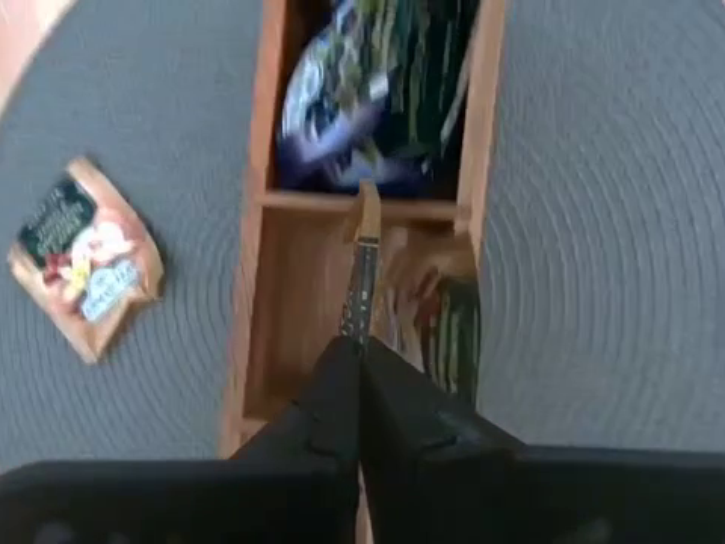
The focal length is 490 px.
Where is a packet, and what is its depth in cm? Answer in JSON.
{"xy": [85, 256], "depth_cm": 22.6}
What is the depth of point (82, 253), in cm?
22.6
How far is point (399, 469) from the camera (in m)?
0.069
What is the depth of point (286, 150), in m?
0.163
